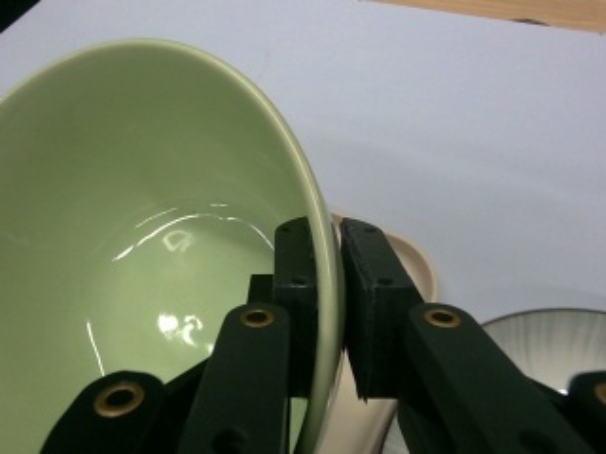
The picture puts the spot at (216, 252) at a depth of 13 cm.
Comparing the spot at (82, 349) with the spot at (389, 40), the nearer to the camera is the spot at (82, 349).
The distance from the camera to the spot at (40, 205) is 11 cm.
Straight-line distance, the spot at (40, 205) to the spot at (389, 40): 32 cm.
Out of the spot at (220, 246) and the spot at (438, 279), the one further from the camera is the spot at (438, 279).
The Euclidean distance from the spot at (82, 349) to the spot at (216, 252) measures 5 cm.
Relative to the camera, the spot at (38, 349) sits at a depth of 12 cm.
